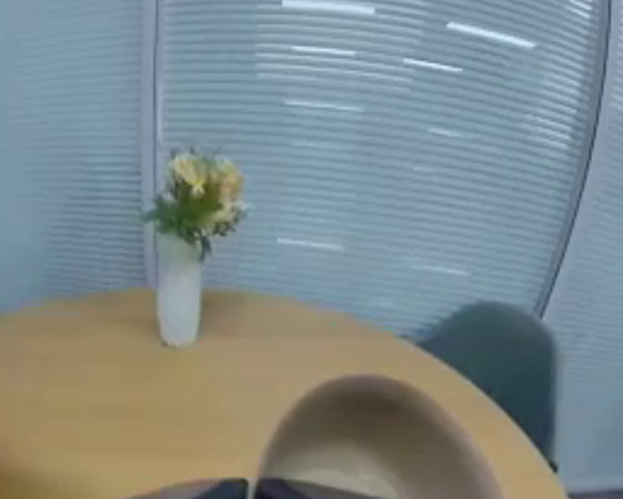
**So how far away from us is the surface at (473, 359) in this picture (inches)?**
Around 34.2 in

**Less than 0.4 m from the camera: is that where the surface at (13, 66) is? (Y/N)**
N

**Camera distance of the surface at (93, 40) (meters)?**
Around 0.762 m

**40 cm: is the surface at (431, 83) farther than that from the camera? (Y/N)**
Y

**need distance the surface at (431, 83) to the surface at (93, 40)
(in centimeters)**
Around 81.2 cm

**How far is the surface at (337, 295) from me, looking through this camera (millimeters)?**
Around 964 mm

